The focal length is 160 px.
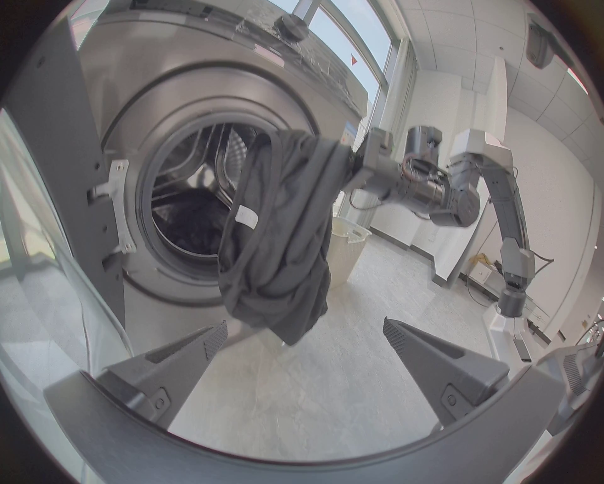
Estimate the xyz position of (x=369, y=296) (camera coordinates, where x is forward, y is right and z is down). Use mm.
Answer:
(936, 423, 339)

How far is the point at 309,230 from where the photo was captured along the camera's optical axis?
0.192 metres

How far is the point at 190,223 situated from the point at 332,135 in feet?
1.407

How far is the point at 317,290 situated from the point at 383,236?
251.8 centimetres

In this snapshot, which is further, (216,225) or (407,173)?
(216,225)

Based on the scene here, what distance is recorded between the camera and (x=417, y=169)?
184mm

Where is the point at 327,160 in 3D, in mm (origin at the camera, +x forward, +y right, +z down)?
(181, 32, -97)

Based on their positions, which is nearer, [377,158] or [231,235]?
[377,158]

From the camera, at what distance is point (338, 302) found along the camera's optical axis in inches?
32.41

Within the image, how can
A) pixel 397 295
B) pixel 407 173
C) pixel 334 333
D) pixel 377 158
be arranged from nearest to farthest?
1. pixel 377 158
2. pixel 407 173
3. pixel 334 333
4. pixel 397 295

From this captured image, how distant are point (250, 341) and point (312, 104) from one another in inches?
26.98

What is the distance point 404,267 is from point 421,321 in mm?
865

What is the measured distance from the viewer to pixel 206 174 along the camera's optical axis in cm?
43.7

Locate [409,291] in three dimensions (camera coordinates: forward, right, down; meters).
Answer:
(1.110, 0.848, 0.397)

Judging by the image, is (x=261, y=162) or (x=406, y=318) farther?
(x=406, y=318)

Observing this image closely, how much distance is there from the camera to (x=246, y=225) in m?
0.212

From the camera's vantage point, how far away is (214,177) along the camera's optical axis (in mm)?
460

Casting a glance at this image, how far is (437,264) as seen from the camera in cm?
161.9

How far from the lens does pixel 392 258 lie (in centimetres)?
167.3

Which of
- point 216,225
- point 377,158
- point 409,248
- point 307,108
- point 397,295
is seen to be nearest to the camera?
point 377,158

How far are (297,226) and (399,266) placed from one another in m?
1.714

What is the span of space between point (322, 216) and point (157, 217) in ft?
1.662

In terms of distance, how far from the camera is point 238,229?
21.7 cm
